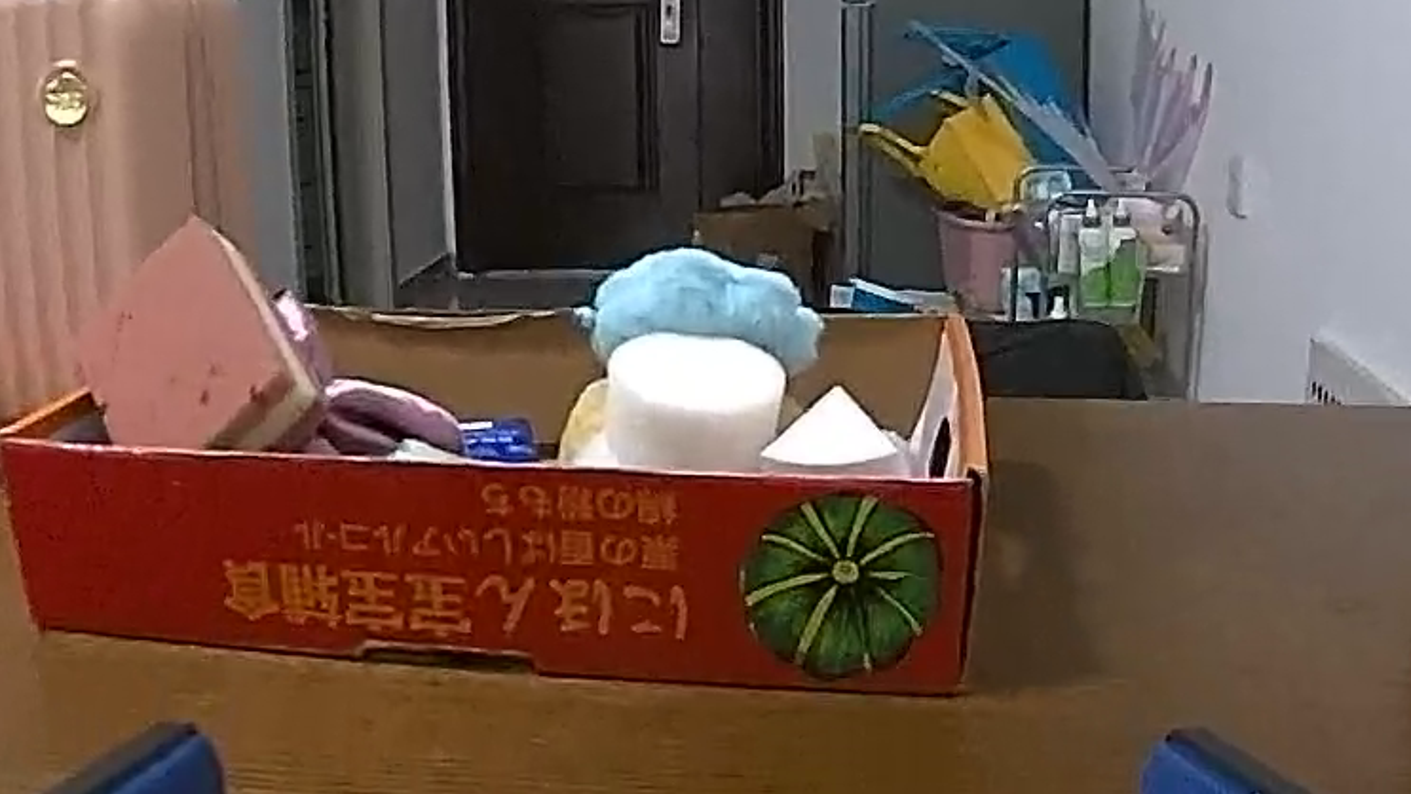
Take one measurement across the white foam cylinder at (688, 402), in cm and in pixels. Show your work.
Physical span ≈ 5.8 cm
Opposite edges: (608, 398), (783, 408)
Apparent span = √((783 − 608)² + (408 − 398)²) = 175 px
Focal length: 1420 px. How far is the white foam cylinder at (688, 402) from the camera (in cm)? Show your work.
Depth = focal length × physical span ÷ apparent span = 1420 × 5.8 ÷ 175 = 47.1 cm
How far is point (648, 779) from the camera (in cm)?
38.1
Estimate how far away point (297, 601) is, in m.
0.444
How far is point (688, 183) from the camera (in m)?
5.005
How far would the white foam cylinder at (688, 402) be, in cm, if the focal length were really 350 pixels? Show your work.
Depth = focal length × physical span ÷ apparent span = 350 × 5.8 ÷ 175 = 11.6 cm
